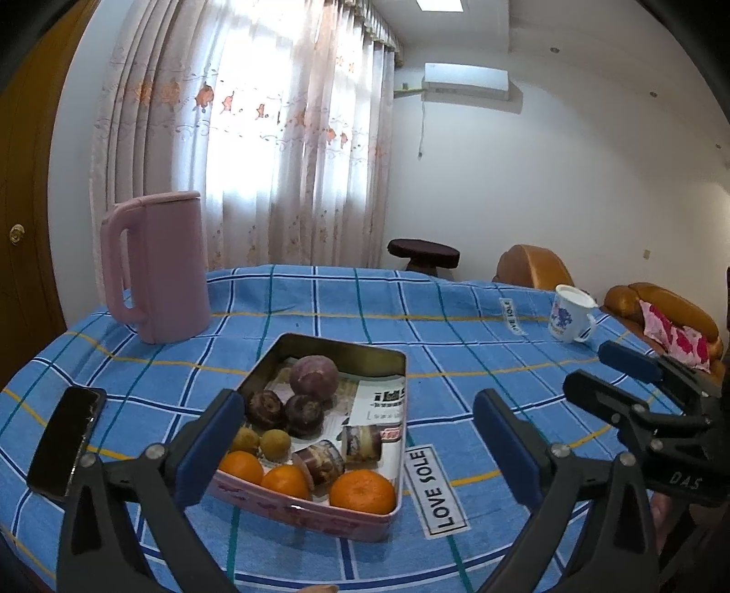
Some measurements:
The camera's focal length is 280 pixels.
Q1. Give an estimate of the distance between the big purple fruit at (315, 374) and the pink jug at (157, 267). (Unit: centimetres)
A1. Approximately 26.8 cm

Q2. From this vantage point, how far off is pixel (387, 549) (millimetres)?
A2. Approximately 143 mm

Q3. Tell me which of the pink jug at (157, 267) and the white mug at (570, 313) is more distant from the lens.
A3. The white mug

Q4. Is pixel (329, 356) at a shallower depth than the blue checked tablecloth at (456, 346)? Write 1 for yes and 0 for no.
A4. 1

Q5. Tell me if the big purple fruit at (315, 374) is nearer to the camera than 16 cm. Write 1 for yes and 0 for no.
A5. 0

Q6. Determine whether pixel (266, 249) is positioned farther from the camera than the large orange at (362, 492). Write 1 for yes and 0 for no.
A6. 1

